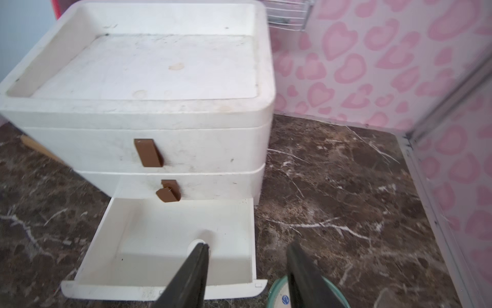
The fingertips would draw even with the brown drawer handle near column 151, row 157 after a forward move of 10 cm.
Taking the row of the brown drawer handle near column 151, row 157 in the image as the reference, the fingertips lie below it.
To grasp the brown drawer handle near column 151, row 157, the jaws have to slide left.
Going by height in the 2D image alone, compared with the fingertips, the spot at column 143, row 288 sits lower.
